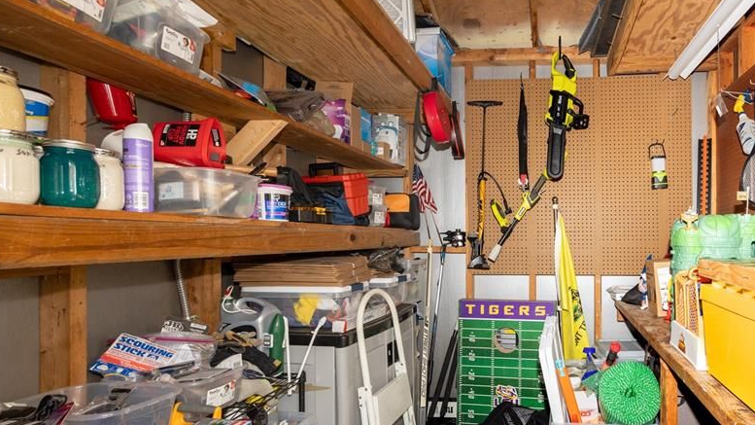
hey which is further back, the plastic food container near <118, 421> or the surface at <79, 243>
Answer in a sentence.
The plastic food container near <118, 421> is deeper.
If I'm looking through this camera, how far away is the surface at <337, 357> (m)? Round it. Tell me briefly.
Close to 1.9 meters.
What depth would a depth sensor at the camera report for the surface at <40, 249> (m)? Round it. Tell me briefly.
Roughly 1.0 meters from the viewpoint.
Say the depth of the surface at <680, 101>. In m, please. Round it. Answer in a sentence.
It's 3.1 meters away.
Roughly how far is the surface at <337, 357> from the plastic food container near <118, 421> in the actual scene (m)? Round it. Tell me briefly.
About 0.7 meters apart.
